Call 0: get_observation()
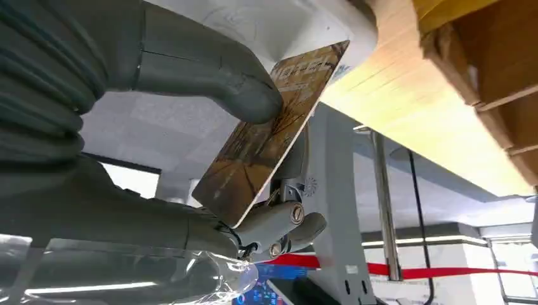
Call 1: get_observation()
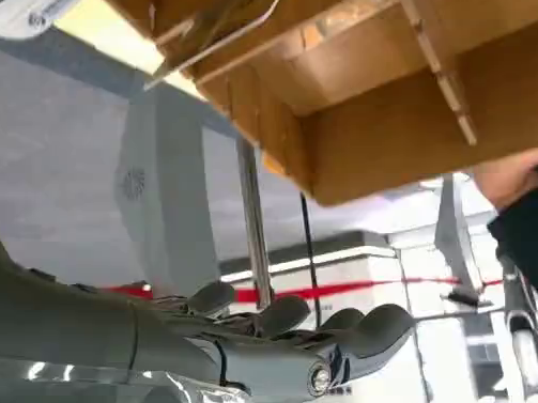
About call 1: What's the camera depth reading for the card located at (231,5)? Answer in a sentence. The camera depth at the card located at (231,5) is 171 millimetres.
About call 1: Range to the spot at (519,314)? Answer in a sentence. Judging by eye, the spot at (519,314) is 1715 millimetres from the camera.
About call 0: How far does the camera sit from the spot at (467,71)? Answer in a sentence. Seen from the camera, the spot at (467,71) lies at a depth of 98 millimetres.
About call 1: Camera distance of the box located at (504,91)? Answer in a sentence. The box located at (504,91) sits 232 millimetres from the camera.
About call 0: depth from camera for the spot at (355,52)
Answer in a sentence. The range from the camera to the spot at (355,52) is 148 millimetres.
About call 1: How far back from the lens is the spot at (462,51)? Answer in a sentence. The spot at (462,51) lies at roughly 247 millimetres from the camera.
